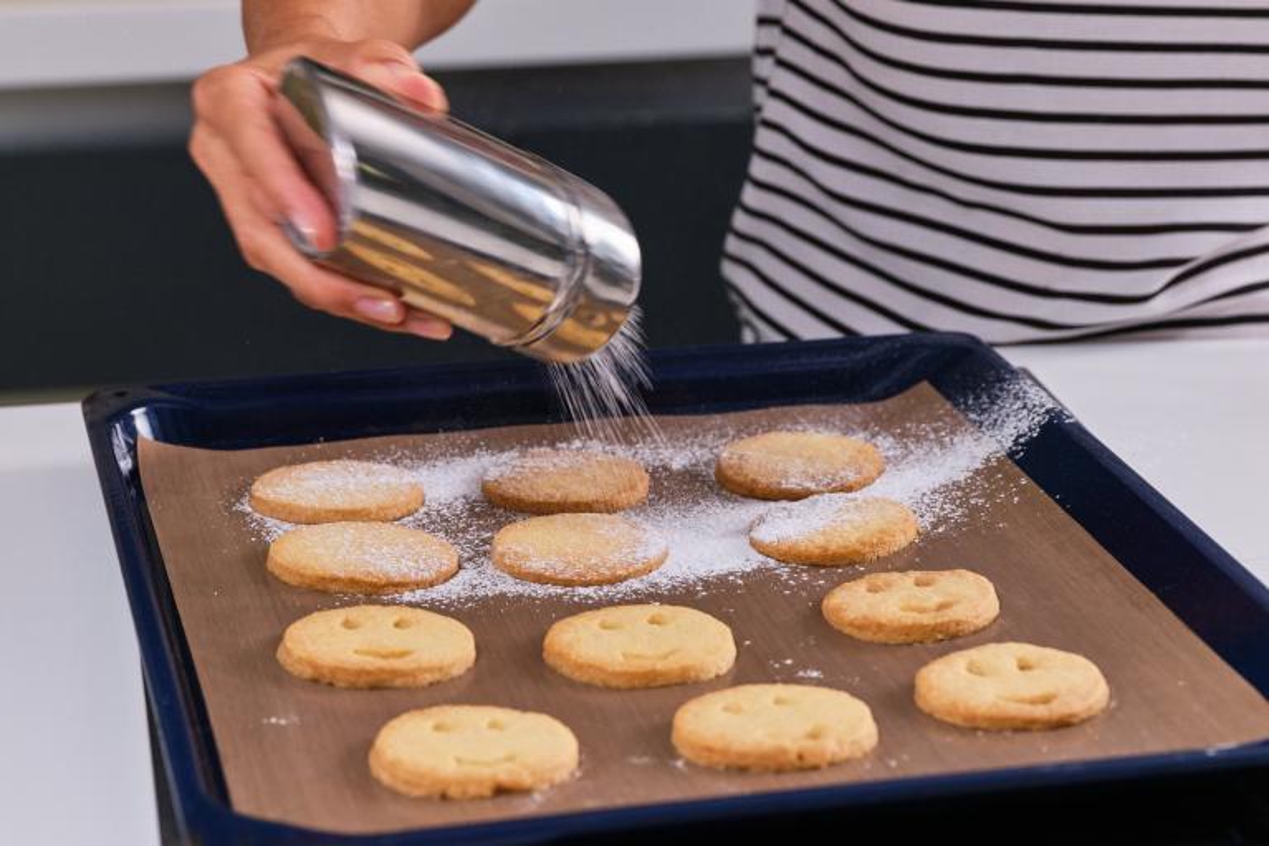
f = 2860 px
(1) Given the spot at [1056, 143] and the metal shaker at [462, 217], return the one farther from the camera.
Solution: The spot at [1056, 143].
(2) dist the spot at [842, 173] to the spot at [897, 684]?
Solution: 42.7 cm.
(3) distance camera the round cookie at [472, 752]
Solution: 81.2 cm.
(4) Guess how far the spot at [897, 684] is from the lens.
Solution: 87.6 cm.
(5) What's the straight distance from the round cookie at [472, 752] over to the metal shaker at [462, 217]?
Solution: 16.1 cm.
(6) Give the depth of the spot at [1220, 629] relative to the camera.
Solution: 88.6 cm.
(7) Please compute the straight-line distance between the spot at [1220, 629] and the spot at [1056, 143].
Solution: 35.5 cm.
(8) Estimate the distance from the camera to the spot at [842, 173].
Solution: 125.8 cm.
